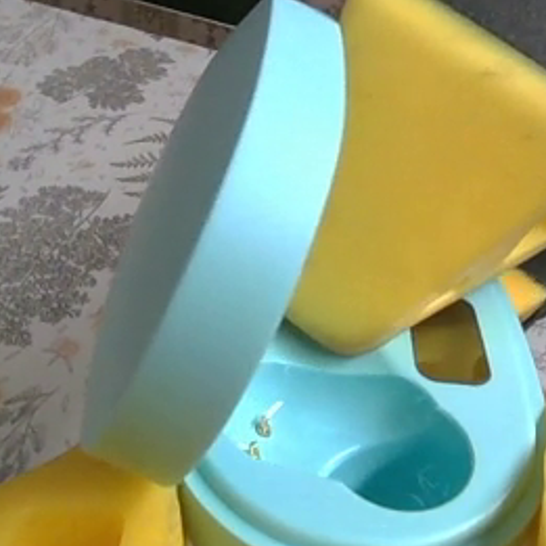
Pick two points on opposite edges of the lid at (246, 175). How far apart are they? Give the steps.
Physical span: about 4.2 cm
Endpoints: (127, 466), (314, 12)
Span in pixels = sqrt((314 - 127)^2 + (466 - 12)^2) = 491 px
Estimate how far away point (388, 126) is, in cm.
8.6
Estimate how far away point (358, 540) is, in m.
0.07
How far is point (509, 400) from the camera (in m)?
0.08
